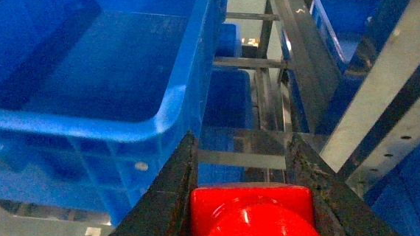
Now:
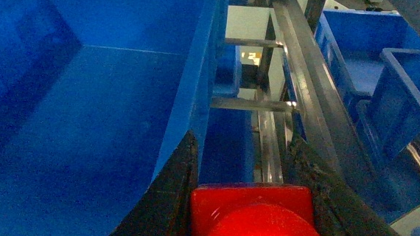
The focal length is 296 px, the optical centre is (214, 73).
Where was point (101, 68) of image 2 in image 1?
[118, 27]
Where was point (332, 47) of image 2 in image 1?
[325, 26]
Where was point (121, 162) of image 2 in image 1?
[139, 95]
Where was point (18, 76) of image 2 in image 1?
[48, 32]
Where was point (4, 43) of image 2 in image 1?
[39, 1]
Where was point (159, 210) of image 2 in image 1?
on the gripper
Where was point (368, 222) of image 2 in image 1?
on the gripper
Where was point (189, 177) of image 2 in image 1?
on the gripper
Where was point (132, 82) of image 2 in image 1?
[146, 39]
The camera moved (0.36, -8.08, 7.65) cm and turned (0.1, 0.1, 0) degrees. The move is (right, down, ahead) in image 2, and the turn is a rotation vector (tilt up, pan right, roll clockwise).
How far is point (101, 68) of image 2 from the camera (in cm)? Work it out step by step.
Match in image 1: (118, 27)
Lens distortion: small
Corrected for the turn = (118, 27) rotated by (-0.1, -0.1, 0) degrees = (117, 28)
Parallax in y = 28 − 68 = -40 px
Pixels from centre = 28 − 73 = -45 px
Depth = (focal length × move down − pixels from centre × move ahead) ÷ parallax = (296 × (-8.08) − (-45) × 7.65) ÷ (-40) = (-2391.68 − (-344.25)) ÷ (-40) = -2047.43 ÷ (-40) = 51.2 cm
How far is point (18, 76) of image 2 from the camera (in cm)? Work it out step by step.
Match in image 1: (48, 32)
Lens distortion: small
Corrected for the turn = (48, 32) rotated by (-0.1, -0.1, 0) degrees = (47, 32)
Parallax in y = 32 − 76 = -44 px
Pixels from centre = 32 − 73 = -41 px
Depth = (focal length × move down − pixels from centre × move ahead) ÷ parallax = (296 × (-8.08) − (-41) × 7.65) ÷ (-44) = (-2391.68 − (-313.65)) ÷ (-44) = -2078.03 ÷ (-44) = 47.2 cm
